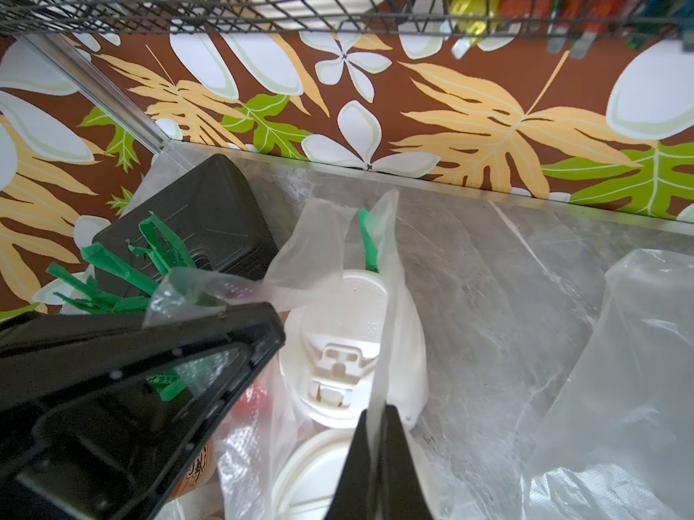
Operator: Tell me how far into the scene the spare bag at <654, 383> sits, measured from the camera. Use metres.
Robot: 0.20
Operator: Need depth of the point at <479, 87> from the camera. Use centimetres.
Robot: 28
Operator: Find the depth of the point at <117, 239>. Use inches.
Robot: 17
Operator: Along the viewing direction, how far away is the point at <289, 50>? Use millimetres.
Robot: 331
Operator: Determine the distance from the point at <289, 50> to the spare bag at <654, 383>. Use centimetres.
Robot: 45
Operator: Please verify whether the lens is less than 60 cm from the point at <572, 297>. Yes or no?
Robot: Yes
